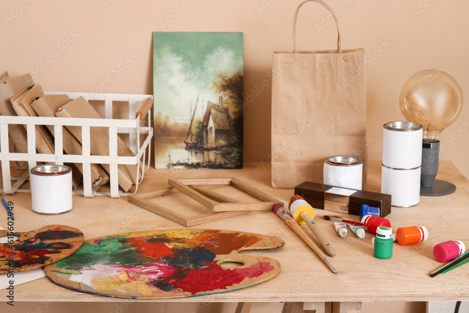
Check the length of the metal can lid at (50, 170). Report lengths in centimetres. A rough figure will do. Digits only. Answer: 7
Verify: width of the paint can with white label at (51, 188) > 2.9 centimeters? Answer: yes
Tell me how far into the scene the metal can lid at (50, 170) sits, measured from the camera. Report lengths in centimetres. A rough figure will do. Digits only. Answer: 121
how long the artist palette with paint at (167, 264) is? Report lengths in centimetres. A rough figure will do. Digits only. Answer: 36
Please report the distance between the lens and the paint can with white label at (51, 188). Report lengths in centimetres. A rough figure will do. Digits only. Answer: 117
